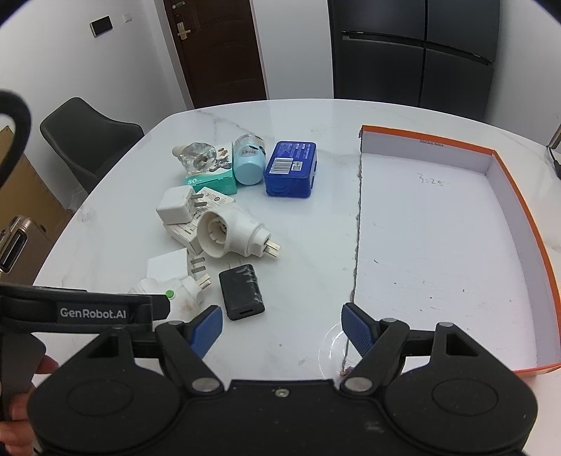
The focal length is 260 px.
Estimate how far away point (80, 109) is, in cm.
92.2
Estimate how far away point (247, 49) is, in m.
1.700
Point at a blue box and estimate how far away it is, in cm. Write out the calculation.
Position in the image: (293, 163)
Edge pixels: (266, 168), (315, 170)
Span in pixels = sqrt((315 - 266)^2 + (170 - 168)^2) = 49 px
Physical span ≈ 6.3 cm
Distance from the camera = focal length * physical span / span in pixels = 260 * 6.3 / 49 = 33.4 cm
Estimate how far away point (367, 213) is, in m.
0.300
